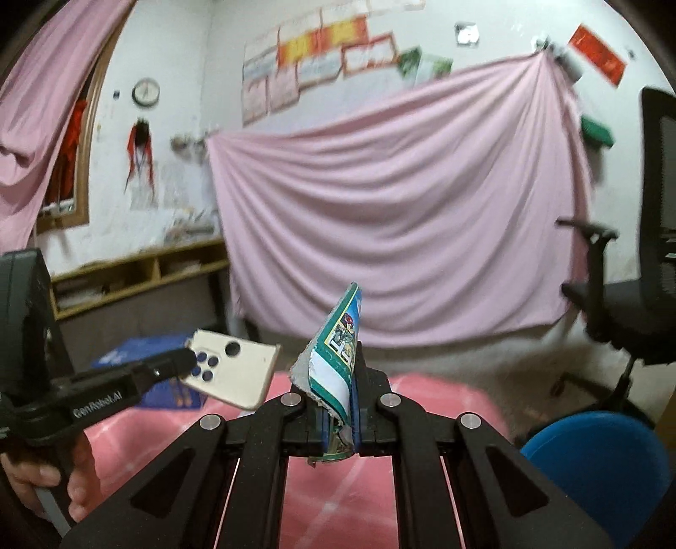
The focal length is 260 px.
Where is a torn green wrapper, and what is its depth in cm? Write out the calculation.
Location: (338, 359)
Opposite edges: (290, 371), (354, 372)
Size in the image = sqrt((354 - 290)**2 + (372 - 371)**2) = 64 px
Physical size ~ 2.3 cm
Depth = focal length * physical size / size in the image = 260 * 2.3 / 64 = 9.3 cm
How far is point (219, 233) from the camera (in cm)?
128.3
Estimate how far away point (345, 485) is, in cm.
17.8
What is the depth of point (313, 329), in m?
1.19
